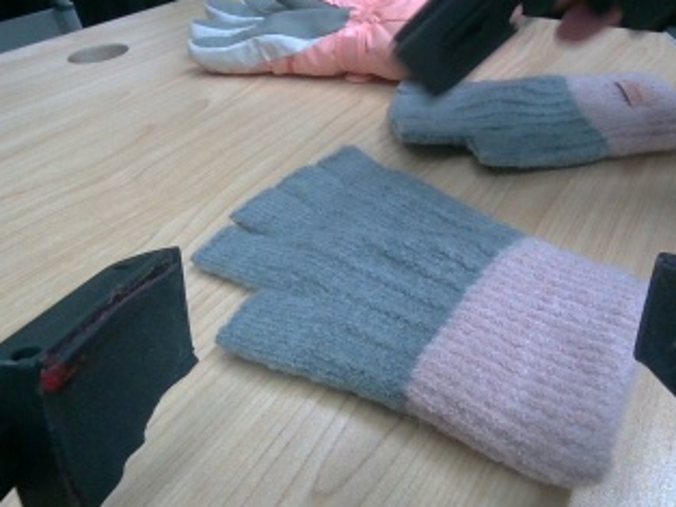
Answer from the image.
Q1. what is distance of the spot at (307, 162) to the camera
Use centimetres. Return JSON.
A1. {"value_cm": 24.8}

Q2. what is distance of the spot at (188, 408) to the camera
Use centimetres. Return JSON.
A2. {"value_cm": 14.5}

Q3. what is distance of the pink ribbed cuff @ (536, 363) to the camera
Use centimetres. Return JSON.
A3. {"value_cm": 12.7}

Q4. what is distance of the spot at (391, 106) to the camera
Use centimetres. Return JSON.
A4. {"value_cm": 26.4}

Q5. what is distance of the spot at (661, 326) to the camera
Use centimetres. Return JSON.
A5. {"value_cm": 8.2}

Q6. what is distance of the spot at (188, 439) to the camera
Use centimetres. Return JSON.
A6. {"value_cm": 13.7}

